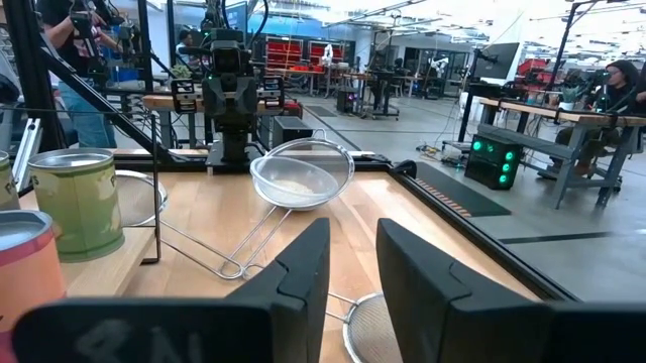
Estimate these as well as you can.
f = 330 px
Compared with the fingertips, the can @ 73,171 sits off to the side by 23.8 centimetres to the left.
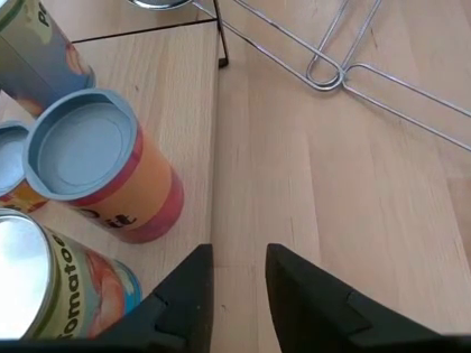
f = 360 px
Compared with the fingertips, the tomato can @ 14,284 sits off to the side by 9.1 centimetres to the left.
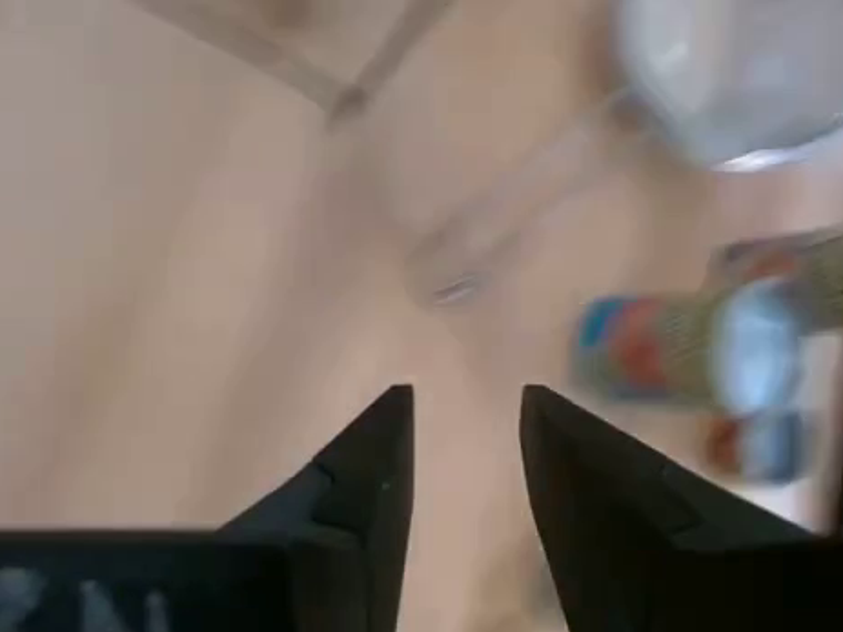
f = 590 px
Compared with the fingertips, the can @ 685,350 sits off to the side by 12.8 centimetres to the right.
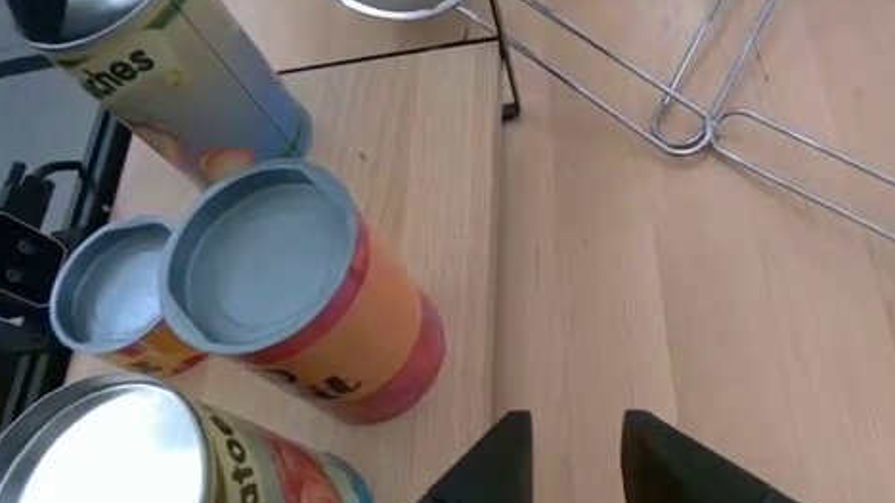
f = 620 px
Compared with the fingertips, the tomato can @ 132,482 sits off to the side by 10.5 centimetres to the left.
